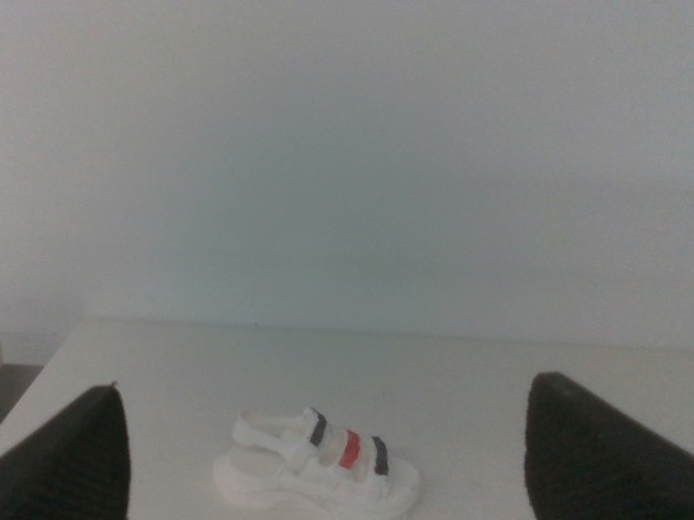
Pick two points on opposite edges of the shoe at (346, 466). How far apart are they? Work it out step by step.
Actual size ≈ 12.9 cm
Edge pixels: (228, 451), (420, 476)
Apparent size = √((420 − 228)² + (476 − 451)²) = 194 px
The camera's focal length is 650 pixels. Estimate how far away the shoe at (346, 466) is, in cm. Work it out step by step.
Distance = focal length × actual size ÷ apparent size = 650 × 12.9 ÷ 194 = 43.2 cm
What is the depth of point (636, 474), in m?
0.083
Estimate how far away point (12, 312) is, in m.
0.683
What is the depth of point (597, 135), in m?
0.605
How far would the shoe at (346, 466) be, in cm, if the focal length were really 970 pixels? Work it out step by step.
Distance = focal length × actual size ÷ apparent size = 970 × 12.9 ÷ 194 = 64.5 cm
